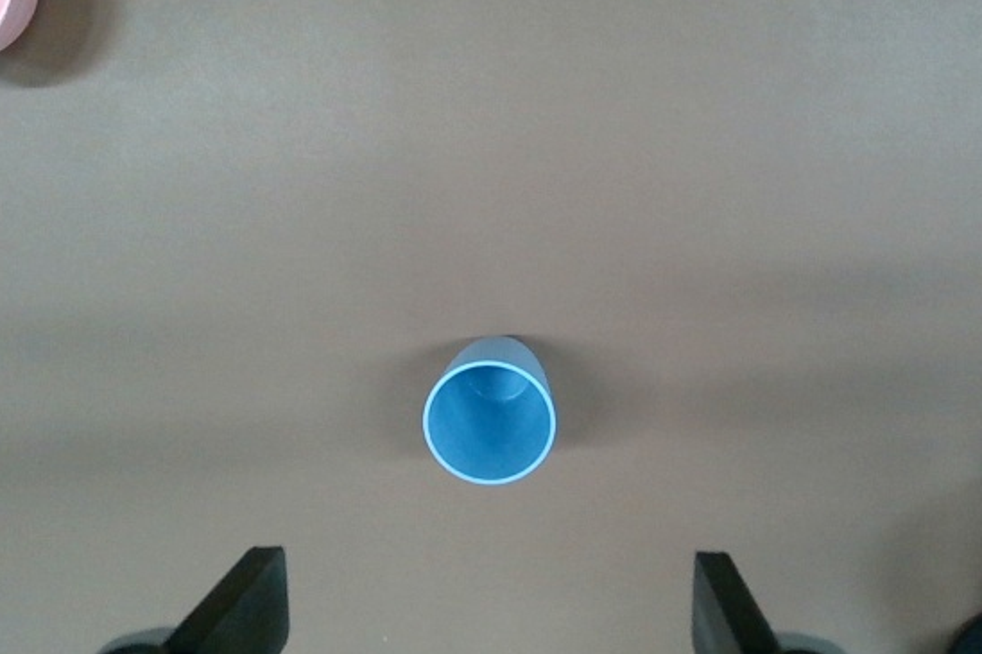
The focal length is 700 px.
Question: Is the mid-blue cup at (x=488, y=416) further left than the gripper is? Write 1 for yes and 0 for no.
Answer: 1

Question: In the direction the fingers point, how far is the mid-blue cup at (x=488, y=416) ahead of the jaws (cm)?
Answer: Close to 32.8 cm.

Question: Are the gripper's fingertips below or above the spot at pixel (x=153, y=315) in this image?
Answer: In the image, the gripper's fingertips are below the spot at pixel (x=153, y=315).

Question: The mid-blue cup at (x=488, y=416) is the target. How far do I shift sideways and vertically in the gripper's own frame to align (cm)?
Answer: You'd move 2.4 cm left and 5.0 cm down.

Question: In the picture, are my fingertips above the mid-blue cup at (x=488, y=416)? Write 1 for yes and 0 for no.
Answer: 0.

